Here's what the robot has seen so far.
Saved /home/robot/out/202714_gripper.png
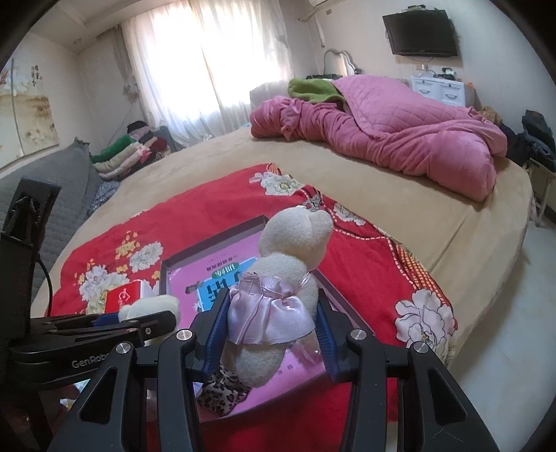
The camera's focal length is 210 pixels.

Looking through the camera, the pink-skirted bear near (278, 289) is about 9.9 centimeters away.
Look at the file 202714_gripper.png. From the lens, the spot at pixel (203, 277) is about 35.3 centimeters away.
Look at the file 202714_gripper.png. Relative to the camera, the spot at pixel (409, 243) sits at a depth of 30.7 centimeters.
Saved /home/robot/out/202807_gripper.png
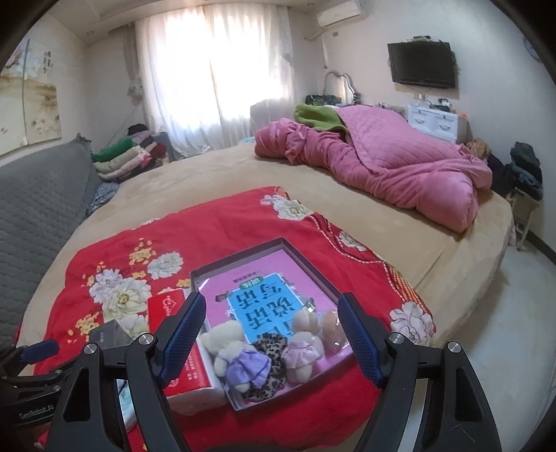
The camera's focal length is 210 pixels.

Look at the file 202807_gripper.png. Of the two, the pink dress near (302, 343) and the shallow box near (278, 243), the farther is the shallow box.
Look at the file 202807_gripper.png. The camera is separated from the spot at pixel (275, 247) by 49.0 centimeters.
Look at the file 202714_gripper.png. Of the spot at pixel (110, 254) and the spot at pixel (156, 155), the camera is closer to the spot at pixel (110, 254).
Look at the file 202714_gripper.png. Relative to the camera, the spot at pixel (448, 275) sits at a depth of 23.5 centimeters.
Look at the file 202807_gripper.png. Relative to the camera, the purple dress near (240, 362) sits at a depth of 23.3 centimeters.
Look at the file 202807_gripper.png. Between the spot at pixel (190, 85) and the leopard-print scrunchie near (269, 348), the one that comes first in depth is the leopard-print scrunchie near (269, 348).
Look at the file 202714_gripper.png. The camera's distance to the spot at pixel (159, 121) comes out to 214.3 centimeters.
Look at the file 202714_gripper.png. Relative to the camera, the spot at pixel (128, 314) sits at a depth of 15.4 centimeters.
